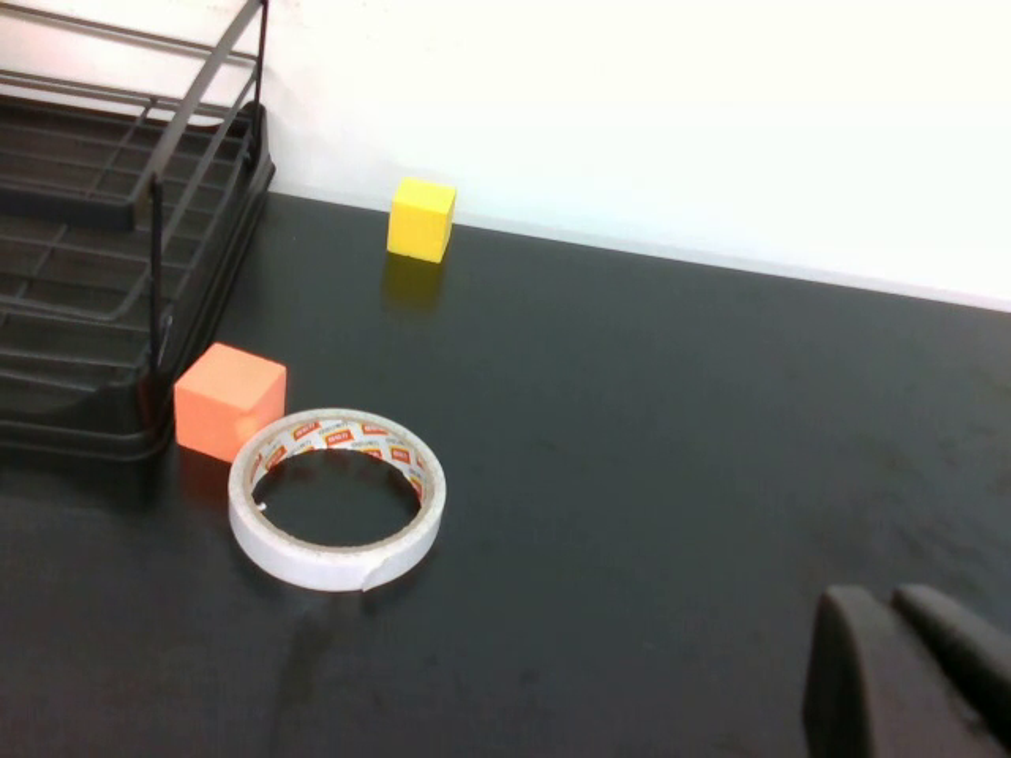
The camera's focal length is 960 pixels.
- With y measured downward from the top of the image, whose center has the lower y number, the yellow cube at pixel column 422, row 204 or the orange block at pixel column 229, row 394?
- The yellow cube
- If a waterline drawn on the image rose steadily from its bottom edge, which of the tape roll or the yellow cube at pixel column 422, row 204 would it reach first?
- The tape roll
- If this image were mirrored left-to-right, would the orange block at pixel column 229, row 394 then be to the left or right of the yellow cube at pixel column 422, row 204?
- Right
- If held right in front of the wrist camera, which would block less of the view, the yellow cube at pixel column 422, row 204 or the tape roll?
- The yellow cube
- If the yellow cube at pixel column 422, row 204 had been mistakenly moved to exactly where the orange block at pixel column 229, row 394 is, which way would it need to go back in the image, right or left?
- Right
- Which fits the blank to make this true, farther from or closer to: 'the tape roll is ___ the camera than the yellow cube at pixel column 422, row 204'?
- Closer to
